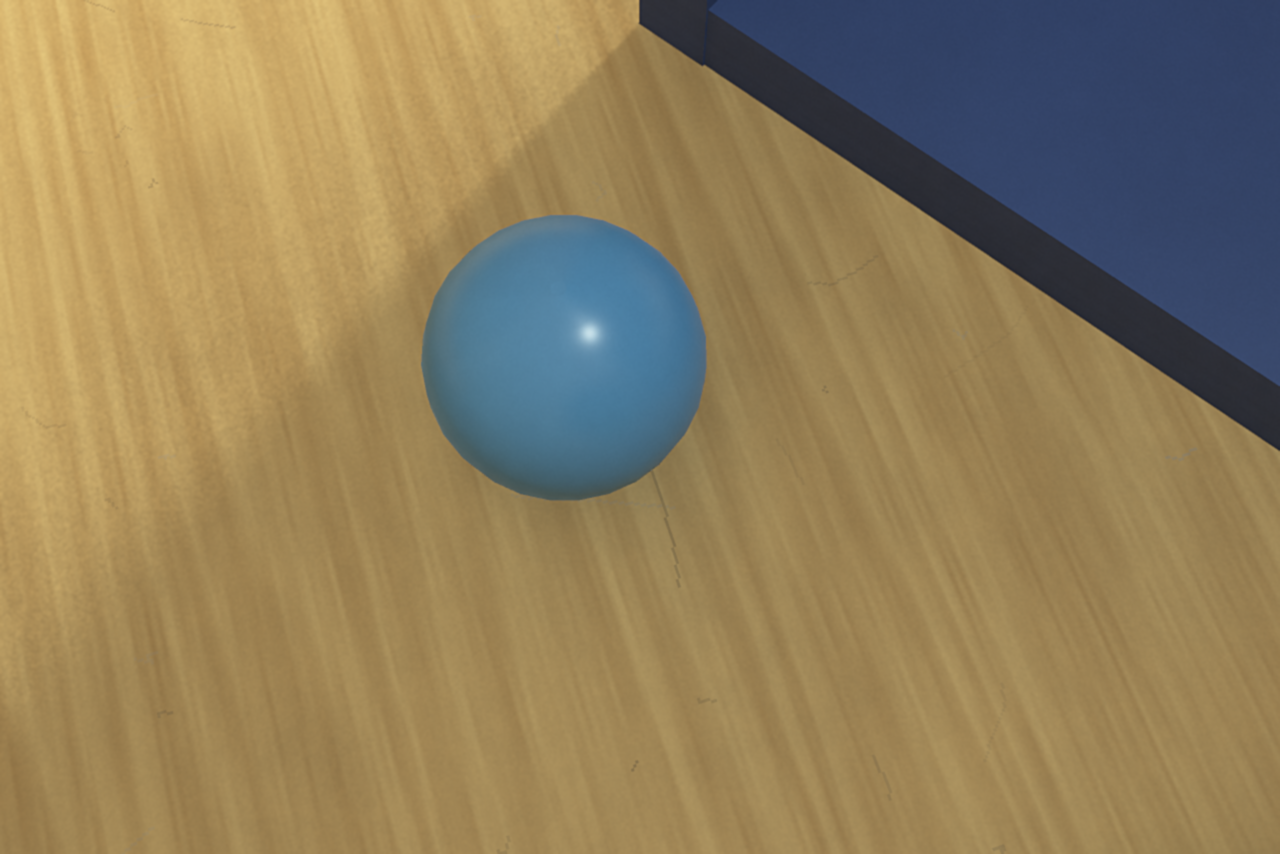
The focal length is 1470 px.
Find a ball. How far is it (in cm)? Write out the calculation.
Location: (564, 357)
Opposite edges: (564, 215), (564, 499)
Apparent span = 499 - 215 = 284 px
Real span ~ 4.1 cm
Depth = focal length * real span / apparent span = 1470 * 4.1 / 284 = 21.2 cm
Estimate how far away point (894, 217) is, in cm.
25.8
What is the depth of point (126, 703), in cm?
22.2
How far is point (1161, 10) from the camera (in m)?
0.257
